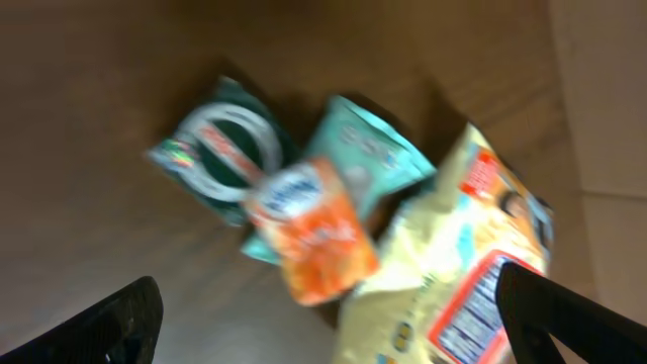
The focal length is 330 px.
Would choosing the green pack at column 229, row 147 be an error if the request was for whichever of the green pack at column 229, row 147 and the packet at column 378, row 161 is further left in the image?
no
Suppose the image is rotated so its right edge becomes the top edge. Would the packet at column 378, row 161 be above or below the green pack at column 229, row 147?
above
